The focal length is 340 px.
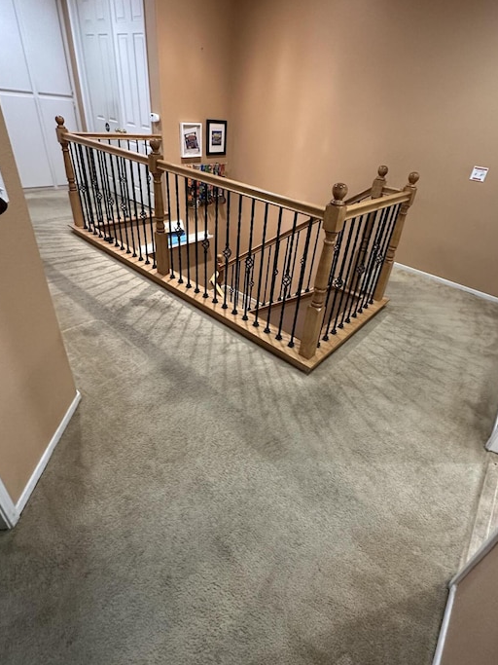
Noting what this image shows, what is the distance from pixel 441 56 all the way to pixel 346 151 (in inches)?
44.6

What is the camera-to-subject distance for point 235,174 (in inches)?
188

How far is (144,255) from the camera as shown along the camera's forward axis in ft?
10.9

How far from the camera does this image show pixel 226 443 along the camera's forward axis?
1.65 m

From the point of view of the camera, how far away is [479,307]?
298 centimetres

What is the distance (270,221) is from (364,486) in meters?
4.14

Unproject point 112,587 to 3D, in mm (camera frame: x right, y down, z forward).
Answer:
(-438, 820, 1220)

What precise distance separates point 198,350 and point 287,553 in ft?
3.94

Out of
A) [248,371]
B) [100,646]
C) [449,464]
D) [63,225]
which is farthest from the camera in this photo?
[63,225]

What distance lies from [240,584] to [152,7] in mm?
4594

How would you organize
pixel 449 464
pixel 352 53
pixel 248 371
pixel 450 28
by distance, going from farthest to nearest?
pixel 352 53 → pixel 450 28 → pixel 248 371 → pixel 449 464

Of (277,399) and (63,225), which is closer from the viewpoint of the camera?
(277,399)

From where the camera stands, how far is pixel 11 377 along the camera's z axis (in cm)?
128

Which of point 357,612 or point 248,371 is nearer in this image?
point 357,612

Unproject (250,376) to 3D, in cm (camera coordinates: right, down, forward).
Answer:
(2, 24, 202)

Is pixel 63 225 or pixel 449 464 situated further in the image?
pixel 63 225

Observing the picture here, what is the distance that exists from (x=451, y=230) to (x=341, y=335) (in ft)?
6.12

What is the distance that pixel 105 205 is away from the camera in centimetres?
348

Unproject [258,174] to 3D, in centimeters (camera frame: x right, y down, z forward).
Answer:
(14, -220, 449)

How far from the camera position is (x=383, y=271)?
8.60 feet

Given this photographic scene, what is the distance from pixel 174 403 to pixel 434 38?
3609 millimetres

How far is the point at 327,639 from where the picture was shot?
1.13 meters

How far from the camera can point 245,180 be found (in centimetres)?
472
